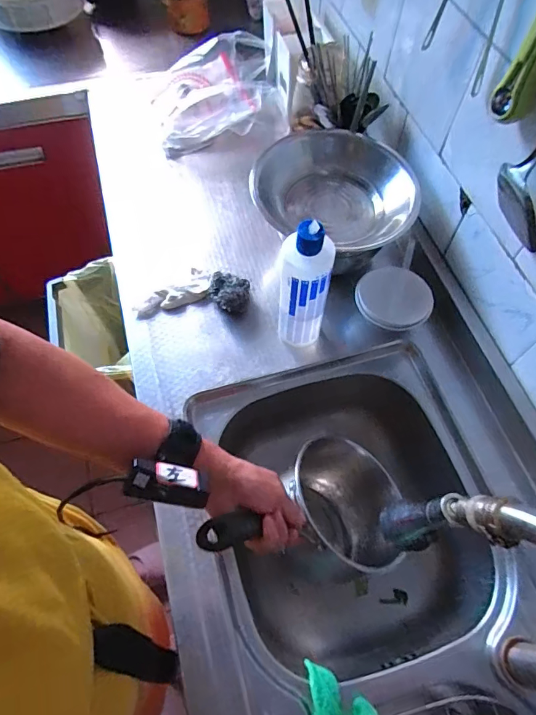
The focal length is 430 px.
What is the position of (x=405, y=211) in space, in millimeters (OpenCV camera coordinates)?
(191, -203, 600)

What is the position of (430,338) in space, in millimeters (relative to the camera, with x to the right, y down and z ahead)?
(253, -29, 672)

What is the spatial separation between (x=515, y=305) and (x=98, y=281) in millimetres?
683

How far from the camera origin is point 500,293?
0.562 m

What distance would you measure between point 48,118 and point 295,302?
2.658ft

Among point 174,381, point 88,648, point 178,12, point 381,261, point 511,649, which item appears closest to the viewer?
point 88,648

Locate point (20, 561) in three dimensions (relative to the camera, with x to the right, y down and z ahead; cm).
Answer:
(-14.3, 11.8, 25.1)

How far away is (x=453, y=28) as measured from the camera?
0.548 m

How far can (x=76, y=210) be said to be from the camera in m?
1.172

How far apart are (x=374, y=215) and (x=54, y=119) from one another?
0.787 m

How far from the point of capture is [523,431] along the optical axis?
60.3 centimetres

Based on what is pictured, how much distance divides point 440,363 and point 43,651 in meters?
0.592

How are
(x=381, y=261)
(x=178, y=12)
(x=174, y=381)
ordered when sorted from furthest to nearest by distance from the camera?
(x=178, y=12) → (x=381, y=261) → (x=174, y=381)

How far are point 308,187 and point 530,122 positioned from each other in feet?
1.046

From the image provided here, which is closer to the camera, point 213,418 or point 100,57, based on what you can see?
point 213,418

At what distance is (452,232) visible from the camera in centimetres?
63.4

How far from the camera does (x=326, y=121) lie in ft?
2.286

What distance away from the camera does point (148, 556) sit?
1.163 meters

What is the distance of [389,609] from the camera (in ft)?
2.130

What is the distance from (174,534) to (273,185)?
522 millimetres

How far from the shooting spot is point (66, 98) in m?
0.939

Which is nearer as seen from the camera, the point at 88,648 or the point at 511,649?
the point at 88,648

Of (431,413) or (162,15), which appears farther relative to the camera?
(162,15)
